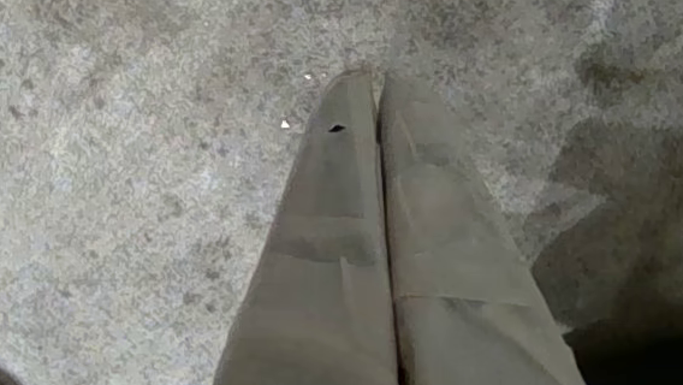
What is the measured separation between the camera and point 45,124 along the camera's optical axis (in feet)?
1.476

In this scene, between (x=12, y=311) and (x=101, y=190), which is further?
(x=12, y=311)

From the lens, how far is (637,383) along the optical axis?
47.6 cm

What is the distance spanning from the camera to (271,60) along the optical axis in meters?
0.432

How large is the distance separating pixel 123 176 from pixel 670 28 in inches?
12.72

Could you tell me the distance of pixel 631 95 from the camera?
44.2cm

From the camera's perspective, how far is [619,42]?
0.428 meters

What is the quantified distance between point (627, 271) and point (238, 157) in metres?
0.251

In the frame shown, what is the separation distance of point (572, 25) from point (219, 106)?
201 mm

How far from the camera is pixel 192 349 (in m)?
0.527

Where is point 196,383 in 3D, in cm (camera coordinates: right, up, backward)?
(-10.1, -13.1, -54.2)

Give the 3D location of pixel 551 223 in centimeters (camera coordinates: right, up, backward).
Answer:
(12.6, -1.8, -48.2)

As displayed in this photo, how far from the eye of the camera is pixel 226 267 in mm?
498

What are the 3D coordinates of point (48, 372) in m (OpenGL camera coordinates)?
(-0.204, -0.125, -0.539)

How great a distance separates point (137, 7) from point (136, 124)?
70mm

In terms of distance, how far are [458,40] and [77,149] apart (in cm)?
23.2

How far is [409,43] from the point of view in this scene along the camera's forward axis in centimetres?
42.8

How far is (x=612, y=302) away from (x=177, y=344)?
0.285 meters

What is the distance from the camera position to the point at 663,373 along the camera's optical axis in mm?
478
